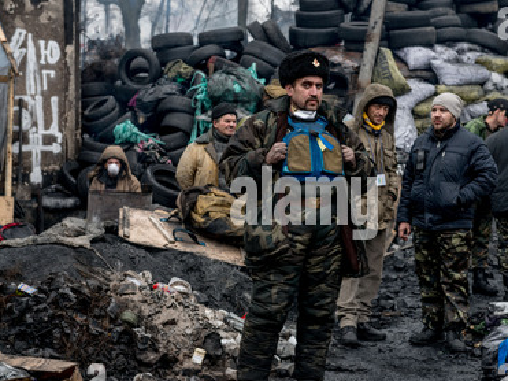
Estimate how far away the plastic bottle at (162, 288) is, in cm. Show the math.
Endpoints: (151, 286), (171, 289)
Physical span ≈ 15.3 cm
Span in the image = √((171 - 151)² + (289 - 286)²) = 20 px
Focal length ≈ 710 px
Depth = focal length × physical span / span in the image = 710 × 15.3 / 20 = 543.1 cm
